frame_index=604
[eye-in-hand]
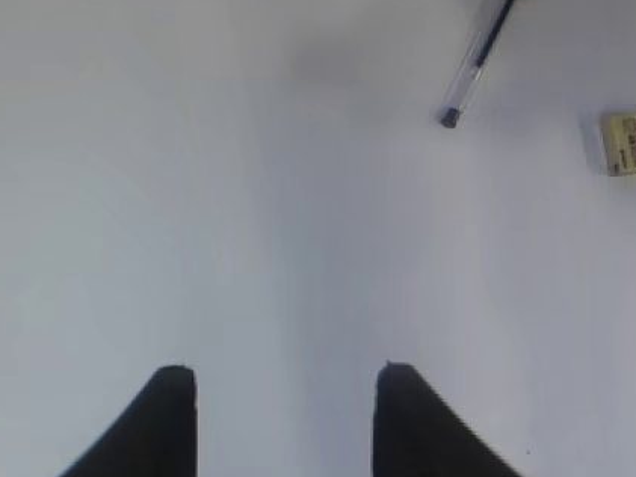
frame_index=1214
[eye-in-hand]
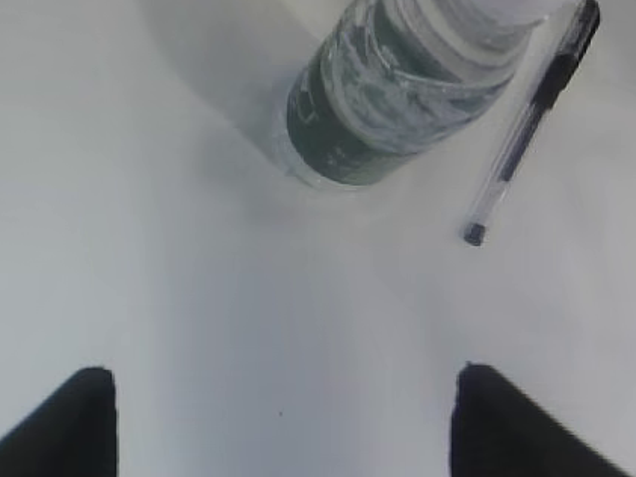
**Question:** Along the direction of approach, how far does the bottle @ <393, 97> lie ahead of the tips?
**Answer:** ~144 millimeters

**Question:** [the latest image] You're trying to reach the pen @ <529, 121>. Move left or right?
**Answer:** Right

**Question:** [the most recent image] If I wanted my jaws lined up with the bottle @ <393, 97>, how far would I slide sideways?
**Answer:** Right 37 millimeters

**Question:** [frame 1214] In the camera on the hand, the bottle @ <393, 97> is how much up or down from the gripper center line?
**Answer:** Up 24 millimeters

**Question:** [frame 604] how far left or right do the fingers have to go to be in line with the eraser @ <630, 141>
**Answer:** Right 186 millimeters

